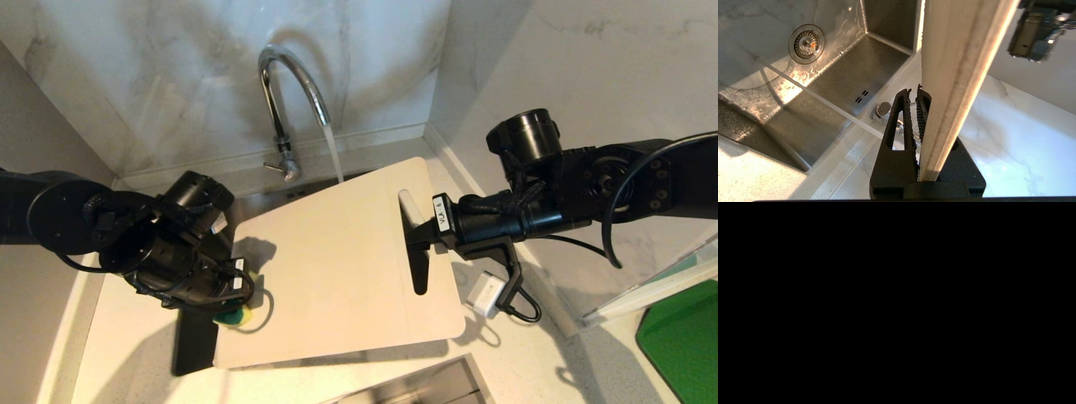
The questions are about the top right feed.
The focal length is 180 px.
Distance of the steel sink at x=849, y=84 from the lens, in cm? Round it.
~58 cm
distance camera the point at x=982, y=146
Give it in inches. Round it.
~23 in
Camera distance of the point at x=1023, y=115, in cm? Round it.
~66 cm
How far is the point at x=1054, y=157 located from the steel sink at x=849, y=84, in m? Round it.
~0.70 m
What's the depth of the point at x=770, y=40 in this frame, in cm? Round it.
~42 cm
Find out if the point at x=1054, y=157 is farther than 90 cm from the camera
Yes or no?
no
